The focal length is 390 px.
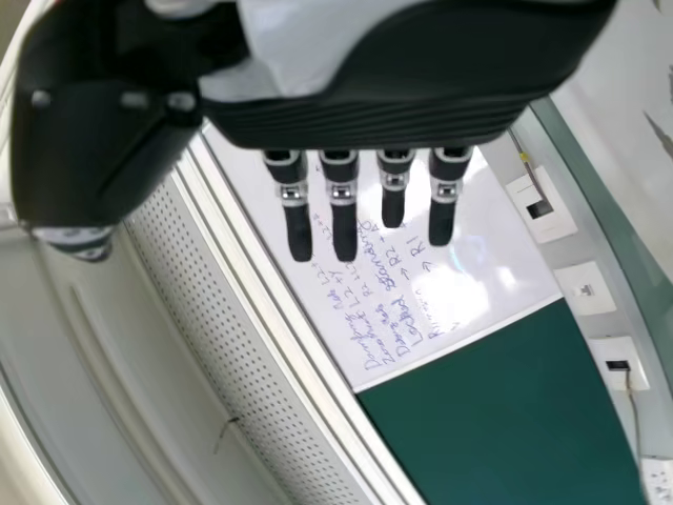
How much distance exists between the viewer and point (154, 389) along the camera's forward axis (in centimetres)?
52.5

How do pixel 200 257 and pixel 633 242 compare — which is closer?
pixel 633 242

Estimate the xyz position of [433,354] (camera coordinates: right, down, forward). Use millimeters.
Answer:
(94, 150, 534)

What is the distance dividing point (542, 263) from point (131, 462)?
0.600m

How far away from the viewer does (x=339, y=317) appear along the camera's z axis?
1.870 ft

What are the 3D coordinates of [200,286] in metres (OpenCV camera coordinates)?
(-0.270, 0.065, 0.606)

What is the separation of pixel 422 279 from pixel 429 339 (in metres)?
0.086

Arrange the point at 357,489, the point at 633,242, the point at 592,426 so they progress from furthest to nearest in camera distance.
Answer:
the point at 357,489
the point at 592,426
the point at 633,242

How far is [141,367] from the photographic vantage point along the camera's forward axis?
0.530 m

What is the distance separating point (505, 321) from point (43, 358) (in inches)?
24.38

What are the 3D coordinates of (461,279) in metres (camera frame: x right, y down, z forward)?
(0.124, 0.043, 0.507)

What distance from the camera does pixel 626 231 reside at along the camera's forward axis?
0.396 metres

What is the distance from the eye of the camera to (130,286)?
0.597m

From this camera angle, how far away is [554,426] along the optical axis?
1.603ft

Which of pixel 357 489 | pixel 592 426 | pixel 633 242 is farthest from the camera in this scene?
pixel 357 489

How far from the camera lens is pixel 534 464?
502 millimetres

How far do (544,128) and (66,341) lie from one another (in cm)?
67.2

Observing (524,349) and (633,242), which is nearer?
(633,242)

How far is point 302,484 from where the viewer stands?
606mm

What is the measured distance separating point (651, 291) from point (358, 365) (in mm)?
411

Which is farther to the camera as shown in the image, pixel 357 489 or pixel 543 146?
pixel 357 489

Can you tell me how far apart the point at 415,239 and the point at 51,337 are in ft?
1.716

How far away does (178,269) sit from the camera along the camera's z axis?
615mm
